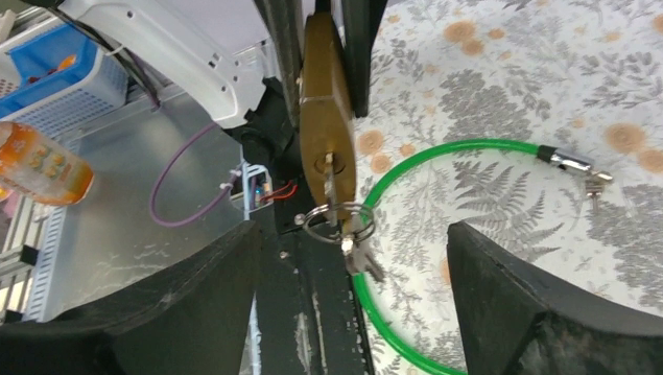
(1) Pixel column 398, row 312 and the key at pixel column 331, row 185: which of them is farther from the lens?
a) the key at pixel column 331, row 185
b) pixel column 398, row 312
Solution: b
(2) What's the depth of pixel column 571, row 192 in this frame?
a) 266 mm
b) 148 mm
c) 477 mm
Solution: c
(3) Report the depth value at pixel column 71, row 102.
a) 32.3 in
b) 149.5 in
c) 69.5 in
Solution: a
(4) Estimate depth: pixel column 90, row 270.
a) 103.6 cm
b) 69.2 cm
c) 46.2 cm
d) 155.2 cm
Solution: b
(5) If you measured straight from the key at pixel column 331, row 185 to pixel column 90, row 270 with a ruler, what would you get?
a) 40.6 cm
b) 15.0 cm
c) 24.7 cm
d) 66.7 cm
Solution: d
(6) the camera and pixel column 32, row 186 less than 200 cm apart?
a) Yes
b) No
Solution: a
